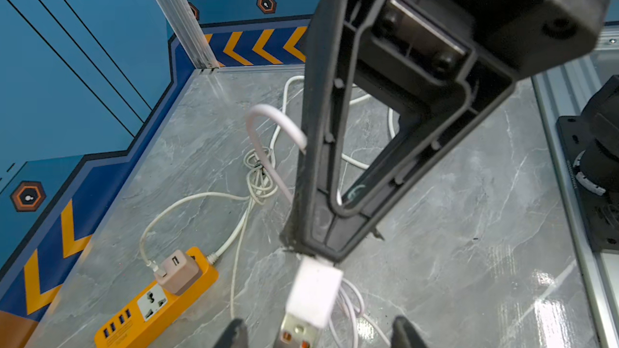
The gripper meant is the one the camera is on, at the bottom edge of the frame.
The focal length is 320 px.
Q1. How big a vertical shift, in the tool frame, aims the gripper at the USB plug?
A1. It's 8mm up.

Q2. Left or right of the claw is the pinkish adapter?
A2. Left, as far as I can tell.

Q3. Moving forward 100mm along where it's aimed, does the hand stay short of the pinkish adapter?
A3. Yes

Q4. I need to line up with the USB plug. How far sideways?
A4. Probably 3mm to the left.

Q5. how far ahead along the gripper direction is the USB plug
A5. Close to 7mm.

